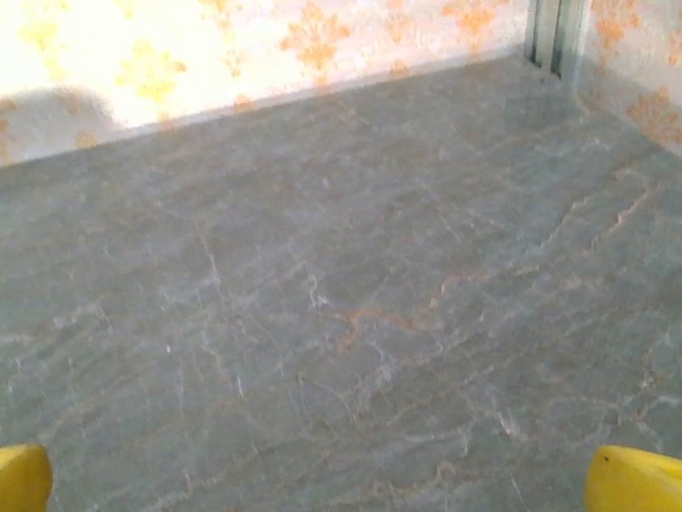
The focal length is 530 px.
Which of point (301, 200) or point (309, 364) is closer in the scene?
point (309, 364)

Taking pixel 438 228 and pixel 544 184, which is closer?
pixel 438 228

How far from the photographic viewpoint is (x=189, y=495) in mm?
182

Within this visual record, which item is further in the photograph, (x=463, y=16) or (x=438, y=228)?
(x=463, y=16)

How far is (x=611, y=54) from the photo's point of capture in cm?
43.7

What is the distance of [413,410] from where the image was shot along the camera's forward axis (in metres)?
0.20

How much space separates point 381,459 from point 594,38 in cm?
41.9

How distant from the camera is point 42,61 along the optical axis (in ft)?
1.36

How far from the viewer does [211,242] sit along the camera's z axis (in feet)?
0.98

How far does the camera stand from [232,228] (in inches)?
12.15

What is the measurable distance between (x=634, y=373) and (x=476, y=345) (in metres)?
0.06

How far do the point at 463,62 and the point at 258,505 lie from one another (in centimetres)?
41.5

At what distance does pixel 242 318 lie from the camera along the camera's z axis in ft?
0.81

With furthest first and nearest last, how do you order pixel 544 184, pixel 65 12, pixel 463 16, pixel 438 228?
1. pixel 463 16
2. pixel 65 12
3. pixel 544 184
4. pixel 438 228

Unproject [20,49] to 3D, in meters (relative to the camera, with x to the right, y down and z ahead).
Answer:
(-0.252, -0.162, 0.406)

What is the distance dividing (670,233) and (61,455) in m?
0.29

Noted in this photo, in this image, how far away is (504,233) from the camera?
276mm

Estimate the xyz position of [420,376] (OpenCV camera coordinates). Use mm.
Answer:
(32, 48, 212)

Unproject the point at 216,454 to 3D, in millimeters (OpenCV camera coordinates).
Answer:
(-47, 74, 193)

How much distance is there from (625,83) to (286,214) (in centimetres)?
30.3

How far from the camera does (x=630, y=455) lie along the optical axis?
0.09 meters

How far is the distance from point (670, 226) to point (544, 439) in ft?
0.48

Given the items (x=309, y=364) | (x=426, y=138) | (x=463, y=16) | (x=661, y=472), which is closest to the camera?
(x=661, y=472)
